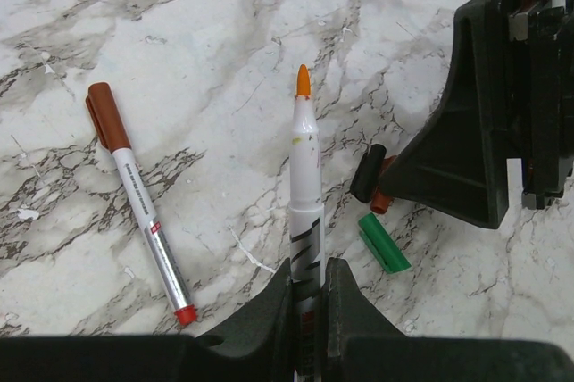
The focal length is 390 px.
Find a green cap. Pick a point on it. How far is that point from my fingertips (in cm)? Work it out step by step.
Where the fingertips would meet: pixel (314, 267), depth ≈ 14.9 cm
Green cap: pixel (378, 241), depth ≈ 23.9 cm
Ahead = object depth - fingertip depth = 23.9 - 14.9 = 9.0 cm
Right of the fingertips ≈ 3.5 cm
Down from the fingertips ≈ -0.5 cm
Straight-line distance = sqrt(ahead^2 + right^2 + down^2) = sqrt(9.0^2 + 3.5^2 + (-0.5)^2) = 9.7 cm
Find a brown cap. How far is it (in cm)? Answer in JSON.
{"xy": [100, 102], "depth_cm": 21.0}
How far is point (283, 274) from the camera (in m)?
0.122
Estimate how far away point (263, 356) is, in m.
0.066
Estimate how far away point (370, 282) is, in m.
0.239
